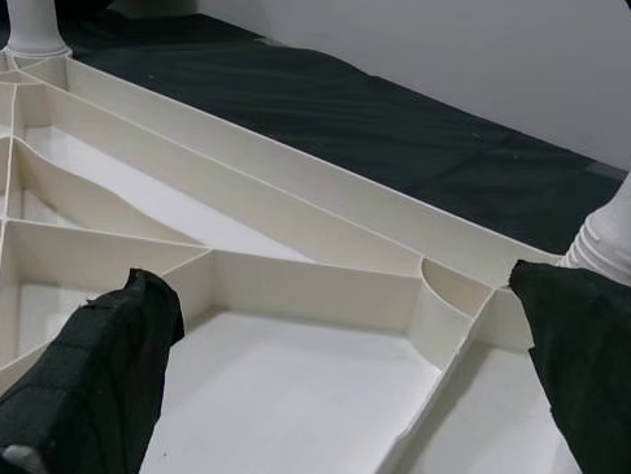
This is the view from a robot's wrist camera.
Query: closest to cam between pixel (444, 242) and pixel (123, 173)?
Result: pixel (444, 242)
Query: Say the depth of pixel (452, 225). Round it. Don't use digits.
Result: eleven inches
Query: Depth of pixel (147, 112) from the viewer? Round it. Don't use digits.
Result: sixteen inches
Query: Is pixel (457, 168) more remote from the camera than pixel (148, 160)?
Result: yes
